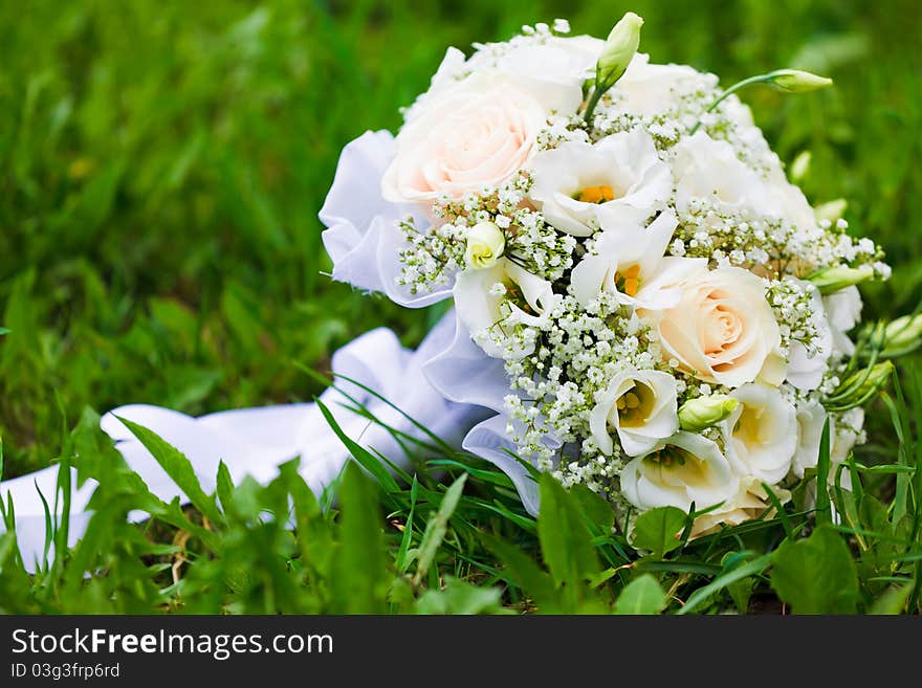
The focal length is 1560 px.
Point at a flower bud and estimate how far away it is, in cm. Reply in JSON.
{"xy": [618, 50], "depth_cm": 62.8}
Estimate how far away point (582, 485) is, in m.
0.626
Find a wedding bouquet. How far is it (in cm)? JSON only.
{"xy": [618, 273], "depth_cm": 62.8}
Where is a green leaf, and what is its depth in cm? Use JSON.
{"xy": [358, 549], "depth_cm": 54.7}
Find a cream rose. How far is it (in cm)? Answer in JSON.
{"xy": [463, 139], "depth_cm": 64.7}
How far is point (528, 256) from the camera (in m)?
0.620
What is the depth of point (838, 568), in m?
0.572
